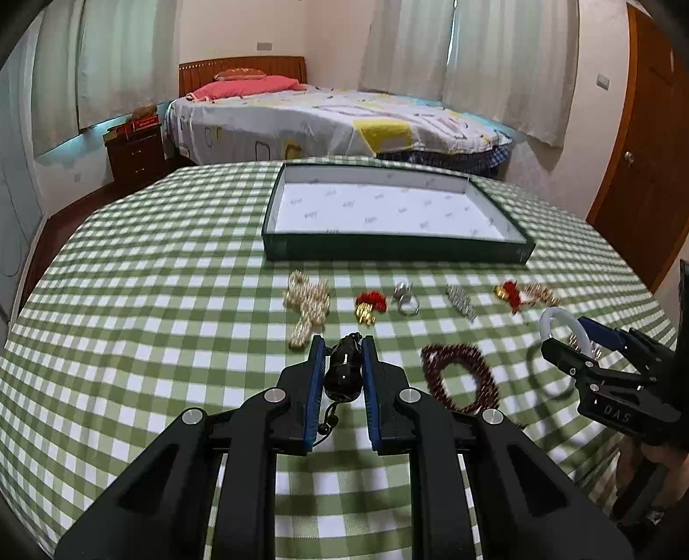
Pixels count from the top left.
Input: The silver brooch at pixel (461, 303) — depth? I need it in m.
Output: 0.239
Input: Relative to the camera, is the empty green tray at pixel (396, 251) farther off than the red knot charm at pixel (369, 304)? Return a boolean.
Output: True
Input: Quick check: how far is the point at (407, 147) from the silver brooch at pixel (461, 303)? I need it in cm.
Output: 60.4
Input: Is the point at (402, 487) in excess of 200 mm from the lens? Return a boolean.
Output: False
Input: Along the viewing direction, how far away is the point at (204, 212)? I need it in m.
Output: 0.332
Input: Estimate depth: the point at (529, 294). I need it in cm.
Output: 25.9
